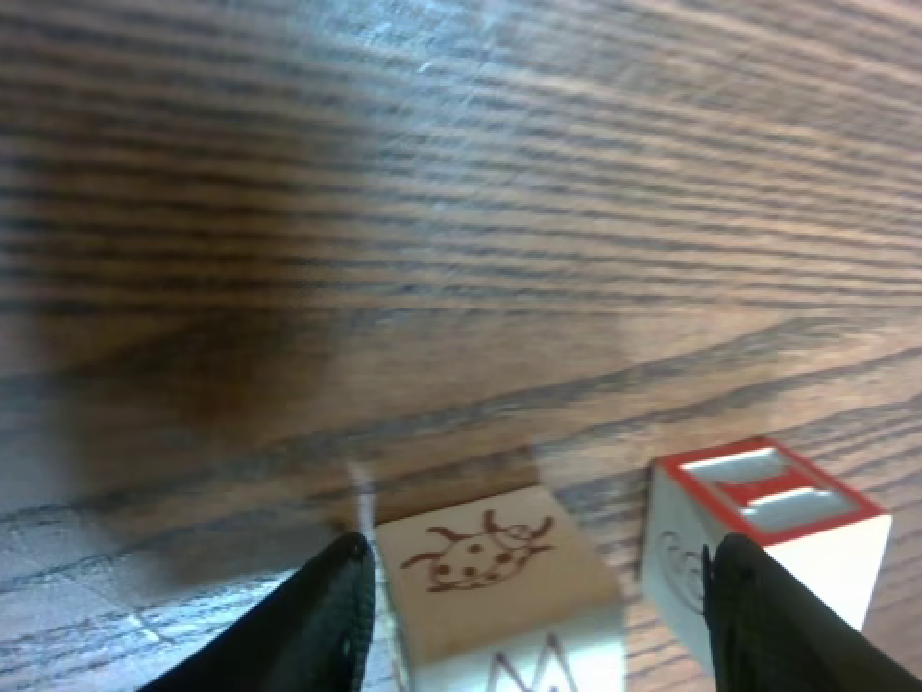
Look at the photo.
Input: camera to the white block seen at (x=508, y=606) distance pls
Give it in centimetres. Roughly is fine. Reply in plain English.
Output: The depth of the white block seen at (x=508, y=606) is 8 centimetres.
